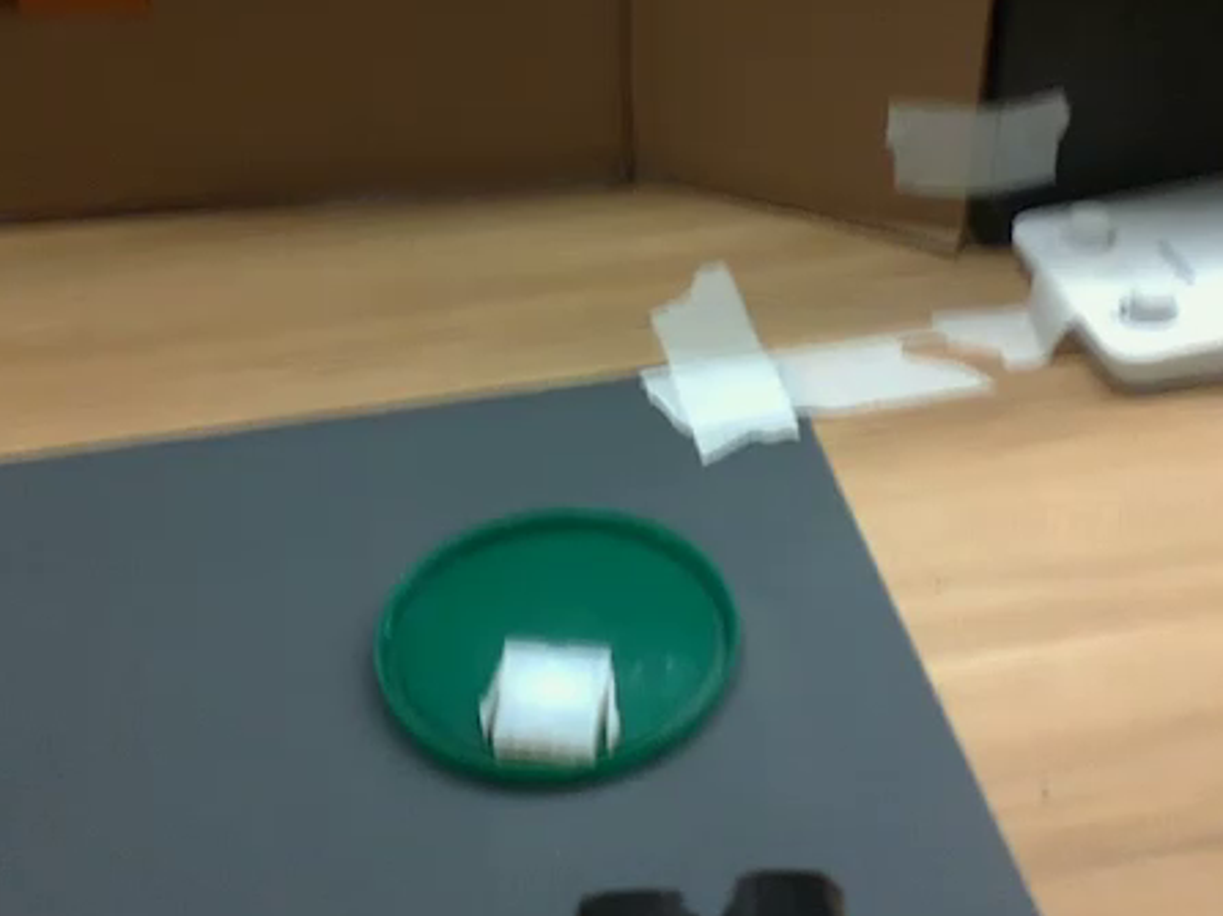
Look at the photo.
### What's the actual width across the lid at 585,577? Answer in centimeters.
About 8.8 centimeters.

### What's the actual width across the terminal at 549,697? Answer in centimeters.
About 3.1 centimeters.

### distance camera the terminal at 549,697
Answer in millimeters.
About 382 millimeters.

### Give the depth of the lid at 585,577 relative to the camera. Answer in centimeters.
About 42.5 centimeters.

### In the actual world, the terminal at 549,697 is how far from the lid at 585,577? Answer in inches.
About 1.9 inches.

